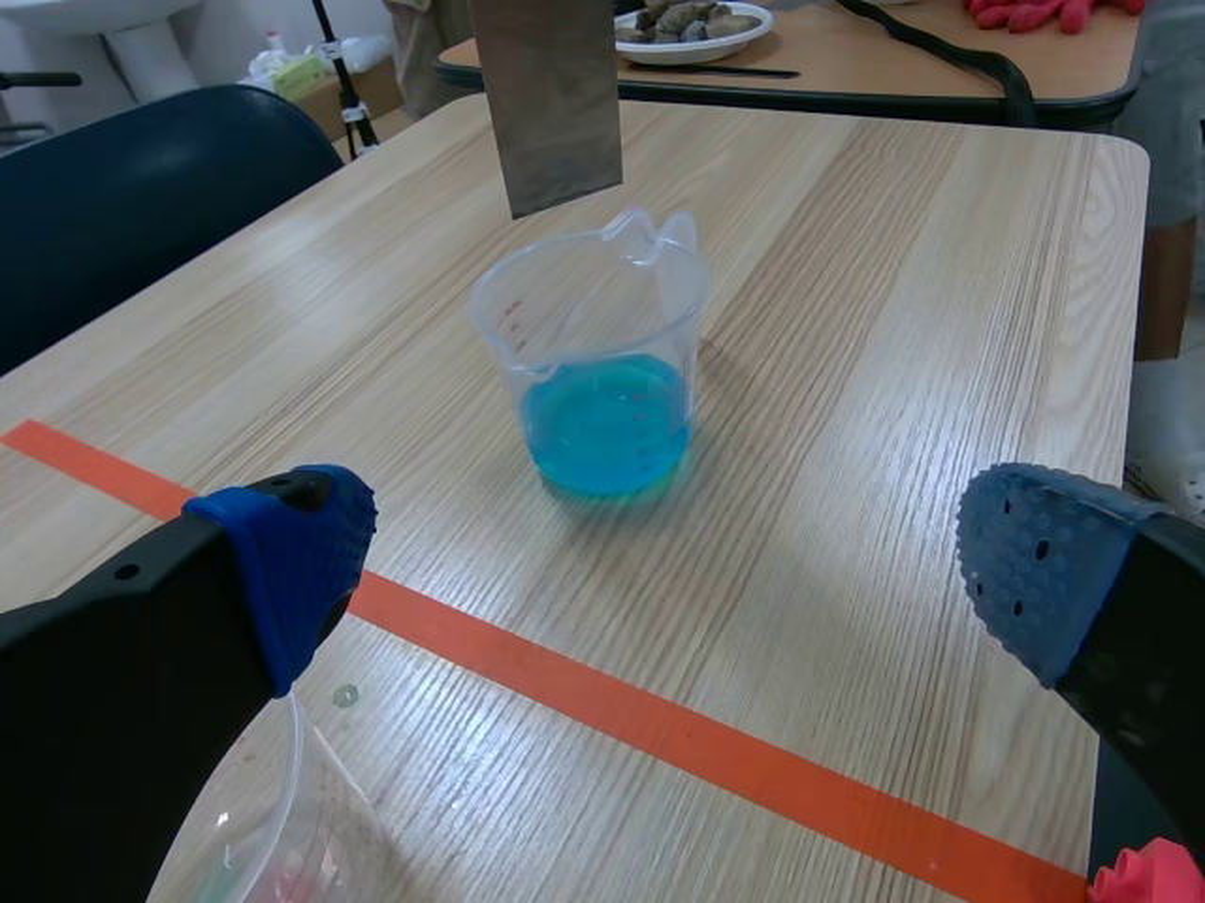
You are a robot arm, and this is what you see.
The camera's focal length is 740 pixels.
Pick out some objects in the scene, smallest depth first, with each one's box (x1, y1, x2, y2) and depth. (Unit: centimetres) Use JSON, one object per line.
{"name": "orange tape strip", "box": [0, 421, 1086, 903], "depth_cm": 21.2}
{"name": "clear plastic cup", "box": [149, 694, 403, 903], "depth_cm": 23.1}
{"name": "measuring cup", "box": [471, 209, 708, 495], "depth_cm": 35.0}
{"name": "black strap", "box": [838, 0, 1037, 128], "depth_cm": 55.1}
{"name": "dark blue chair", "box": [0, 85, 341, 374], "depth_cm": 55.5}
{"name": "white plate", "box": [614, 2, 774, 66], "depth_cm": 69.4}
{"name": "black tripod", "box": [313, 0, 378, 160], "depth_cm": 176.3}

